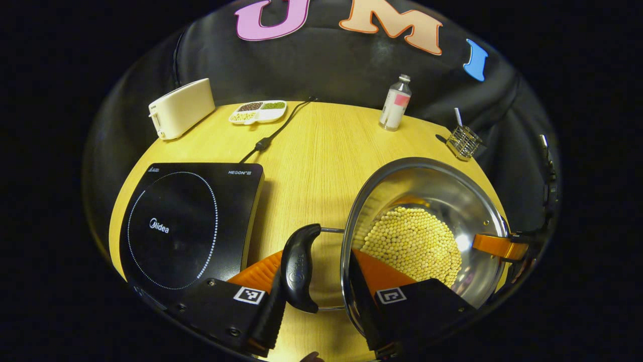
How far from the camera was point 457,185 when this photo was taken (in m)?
0.171

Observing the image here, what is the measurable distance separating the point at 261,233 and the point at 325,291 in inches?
4.59

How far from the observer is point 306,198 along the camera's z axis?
23.6 cm

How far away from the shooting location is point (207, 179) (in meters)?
0.178

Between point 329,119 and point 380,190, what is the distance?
32.4 centimetres

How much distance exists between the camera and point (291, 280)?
86 mm

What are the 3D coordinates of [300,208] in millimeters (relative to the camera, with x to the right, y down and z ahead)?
(-31, 39, 224)

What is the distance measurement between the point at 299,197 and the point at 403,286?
0.194 m

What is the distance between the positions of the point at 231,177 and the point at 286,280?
161mm

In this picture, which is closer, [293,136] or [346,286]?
[346,286]

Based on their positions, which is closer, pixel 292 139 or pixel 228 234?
pixel 228 234

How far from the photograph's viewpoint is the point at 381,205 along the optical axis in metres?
0.184

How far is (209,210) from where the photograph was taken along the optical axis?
152 mm

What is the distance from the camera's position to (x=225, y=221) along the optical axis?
148 millimetres

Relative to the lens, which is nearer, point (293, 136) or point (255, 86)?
point (293, 136)

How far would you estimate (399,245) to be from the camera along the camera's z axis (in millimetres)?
171

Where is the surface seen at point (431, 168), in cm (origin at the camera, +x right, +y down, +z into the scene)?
(13.6, -2.4, 16.6)
